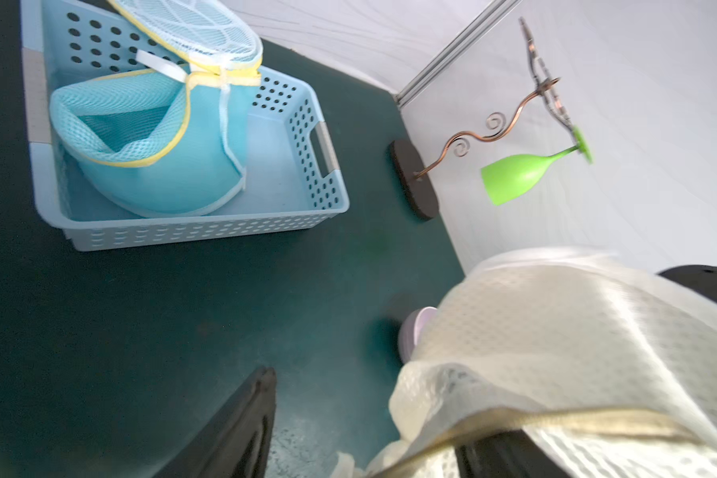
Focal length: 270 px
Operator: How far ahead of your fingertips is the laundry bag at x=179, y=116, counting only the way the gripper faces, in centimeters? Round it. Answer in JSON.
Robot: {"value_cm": 21}
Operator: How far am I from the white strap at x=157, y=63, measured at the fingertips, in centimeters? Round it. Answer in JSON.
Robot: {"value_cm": 32}
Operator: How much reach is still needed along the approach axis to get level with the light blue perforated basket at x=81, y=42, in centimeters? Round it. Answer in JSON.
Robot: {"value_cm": 25}
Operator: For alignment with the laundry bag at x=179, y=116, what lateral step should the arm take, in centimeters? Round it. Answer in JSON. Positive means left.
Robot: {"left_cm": 17}
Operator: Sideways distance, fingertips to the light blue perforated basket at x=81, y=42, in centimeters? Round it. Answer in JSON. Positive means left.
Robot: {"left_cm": 28}
